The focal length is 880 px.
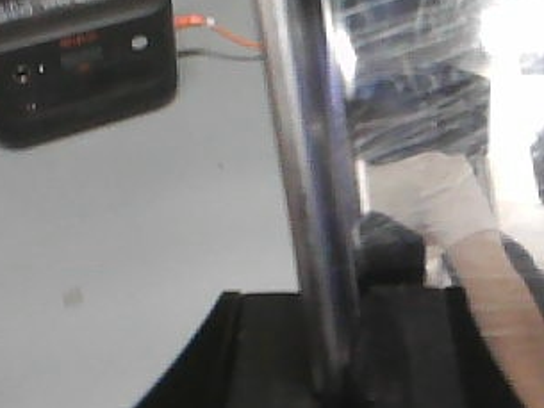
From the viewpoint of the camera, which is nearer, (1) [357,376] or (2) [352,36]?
(1) [357,376]

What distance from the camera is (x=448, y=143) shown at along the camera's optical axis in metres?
0.159

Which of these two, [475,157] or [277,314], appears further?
[475,157]

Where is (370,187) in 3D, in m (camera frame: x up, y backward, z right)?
(0.002, -0.139, 0.015)

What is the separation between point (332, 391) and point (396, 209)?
47 mm

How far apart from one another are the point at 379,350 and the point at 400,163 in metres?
0.051

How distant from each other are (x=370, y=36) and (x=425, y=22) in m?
0.013

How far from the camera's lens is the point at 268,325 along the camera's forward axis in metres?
0.107

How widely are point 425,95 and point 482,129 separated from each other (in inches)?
0.80

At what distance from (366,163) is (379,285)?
0.032m

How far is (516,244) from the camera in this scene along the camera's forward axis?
0.579 feet

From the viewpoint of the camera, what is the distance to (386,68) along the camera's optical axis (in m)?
0.141

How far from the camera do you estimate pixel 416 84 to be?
14.6 centimetres

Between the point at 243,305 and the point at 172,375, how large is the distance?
17mm

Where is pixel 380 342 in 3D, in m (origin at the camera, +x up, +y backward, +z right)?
(-0.016, -0.104, 0.013)

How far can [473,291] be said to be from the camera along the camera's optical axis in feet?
0.585

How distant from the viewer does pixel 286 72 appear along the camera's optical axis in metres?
0.106

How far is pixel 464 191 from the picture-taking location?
16.1 cm

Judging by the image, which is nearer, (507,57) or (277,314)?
(277,314)

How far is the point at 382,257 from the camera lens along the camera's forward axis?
11.9 cm

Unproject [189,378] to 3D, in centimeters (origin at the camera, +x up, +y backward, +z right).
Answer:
(-1.9, -9.9, -0.9)
